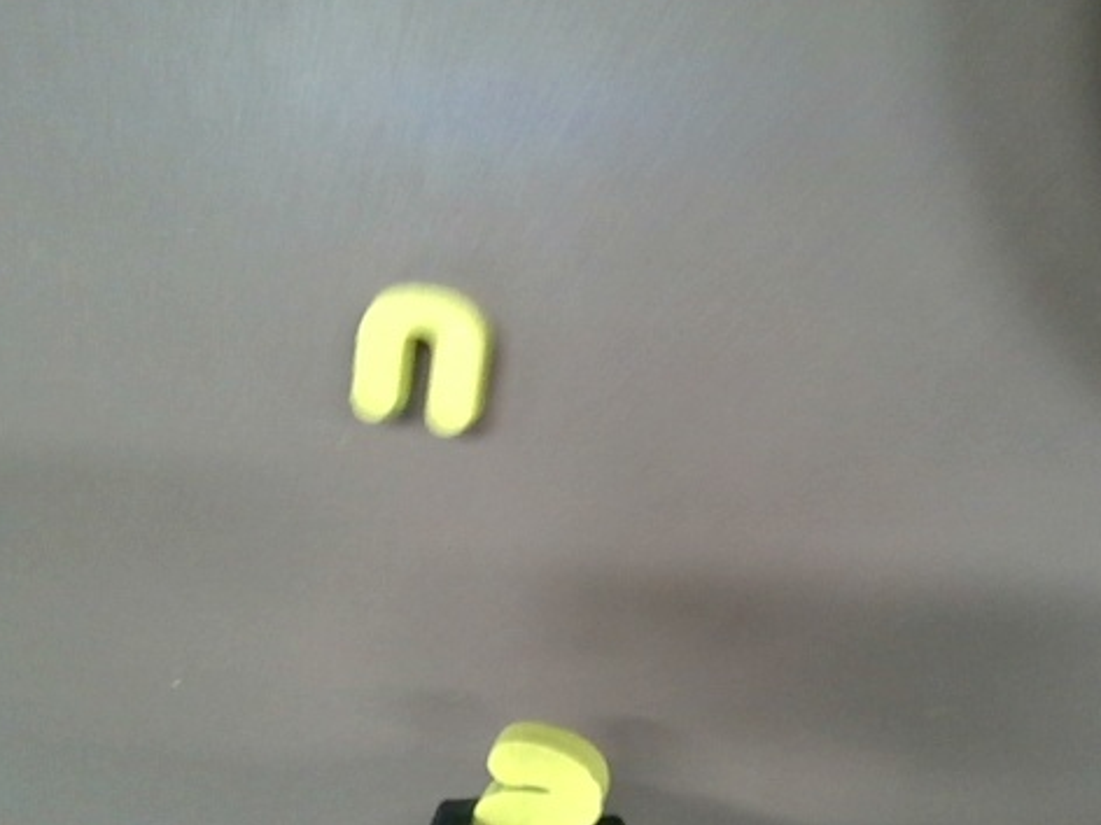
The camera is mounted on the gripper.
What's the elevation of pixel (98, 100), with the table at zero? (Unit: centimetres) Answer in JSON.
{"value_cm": 0.0}
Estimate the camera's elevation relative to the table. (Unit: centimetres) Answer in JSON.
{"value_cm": 17.1}
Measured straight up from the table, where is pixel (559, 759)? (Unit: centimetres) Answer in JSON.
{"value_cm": 3.5}
